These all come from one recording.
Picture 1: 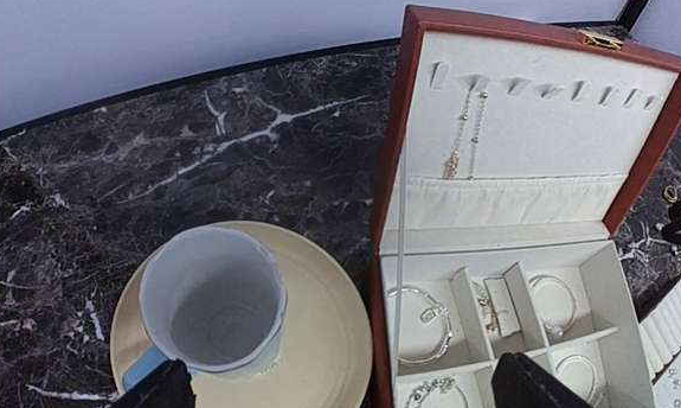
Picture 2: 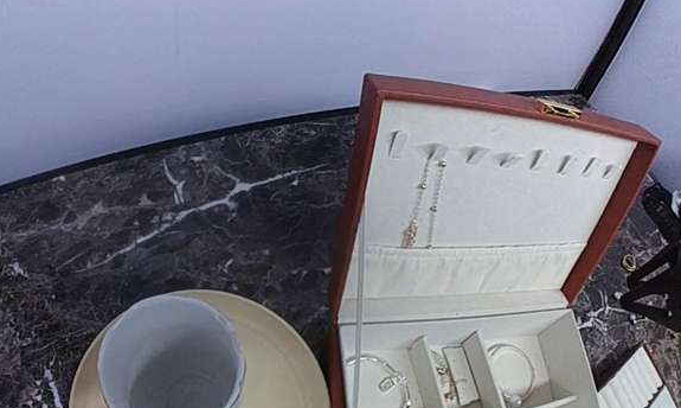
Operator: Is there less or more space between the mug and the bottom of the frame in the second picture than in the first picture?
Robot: Less
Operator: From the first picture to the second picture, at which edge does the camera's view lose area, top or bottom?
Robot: Bottom
